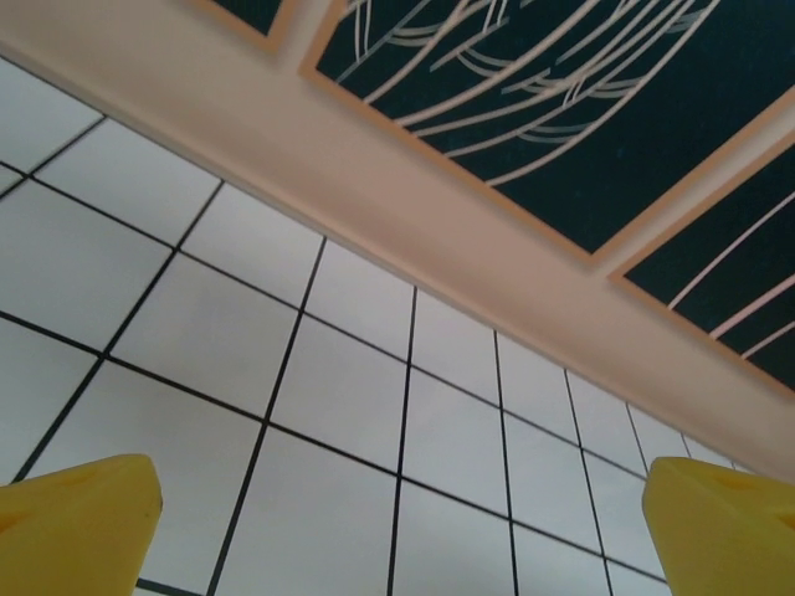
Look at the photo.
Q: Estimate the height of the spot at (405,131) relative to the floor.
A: Its height is 110 millimetres.
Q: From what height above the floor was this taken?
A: The camera is at 272 millimetres.
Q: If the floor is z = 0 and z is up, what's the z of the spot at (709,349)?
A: Its height is 98 millimetres.
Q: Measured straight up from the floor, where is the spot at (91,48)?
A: It's 24 millimetres up.
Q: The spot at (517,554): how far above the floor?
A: Its height is 0 millimetres.
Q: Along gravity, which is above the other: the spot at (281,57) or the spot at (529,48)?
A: The spot at (529,48) is higher.
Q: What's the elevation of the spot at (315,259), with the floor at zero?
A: It's 0 millimetres up.
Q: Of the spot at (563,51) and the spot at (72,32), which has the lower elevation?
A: The spot at (72,32) is lower.
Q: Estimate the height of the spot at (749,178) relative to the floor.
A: It's 246 millimetres up.
